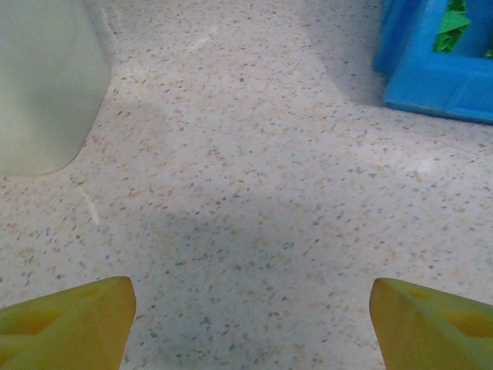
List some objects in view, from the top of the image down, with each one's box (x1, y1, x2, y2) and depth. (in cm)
blue plastic basket: [374, 0, 493, 124]; 18.4 cm
white plastic container: [0, 0, 111, 175]; 18.4 cm
green object: [434, 0, 471, 53]; 23.5 cm

